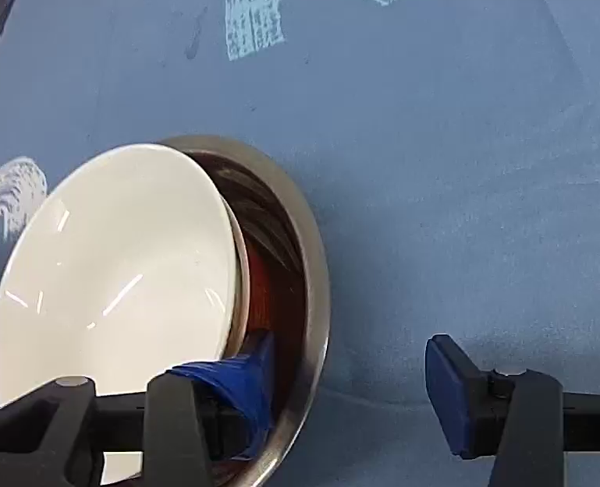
How far does the blue tablecloth @ (513, 86) lie from the point of view of this shot (cm)?
Answer:
21.4 cm
need distance point (73, 141) to point (445, 40)
Answer in cm.
Answer:
22.8 cm
is there a white bowl here
Reply YES or NO.
Answer:
YES
